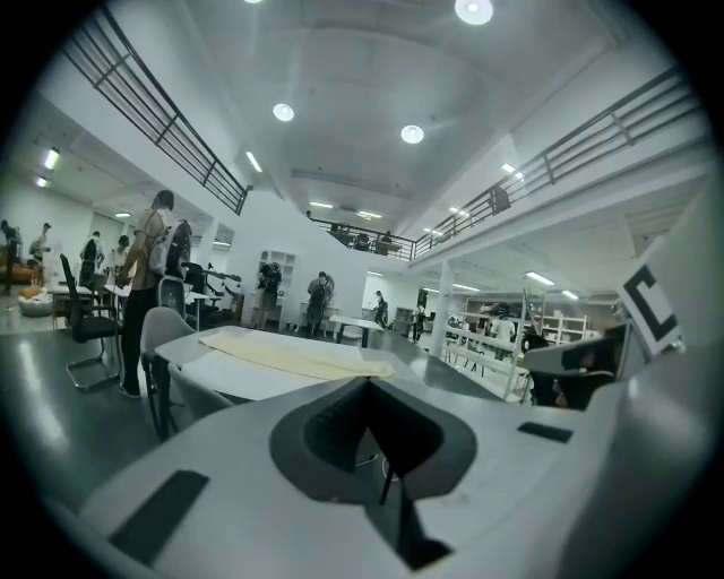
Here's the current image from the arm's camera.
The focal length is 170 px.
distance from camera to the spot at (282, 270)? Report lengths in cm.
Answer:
411.7
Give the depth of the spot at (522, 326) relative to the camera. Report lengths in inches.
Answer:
71.4
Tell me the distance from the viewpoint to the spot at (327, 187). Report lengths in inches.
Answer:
281.1
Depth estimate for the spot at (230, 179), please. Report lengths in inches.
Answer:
144.8
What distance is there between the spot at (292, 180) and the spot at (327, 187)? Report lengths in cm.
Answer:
172.7
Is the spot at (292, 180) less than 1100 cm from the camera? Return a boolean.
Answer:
True
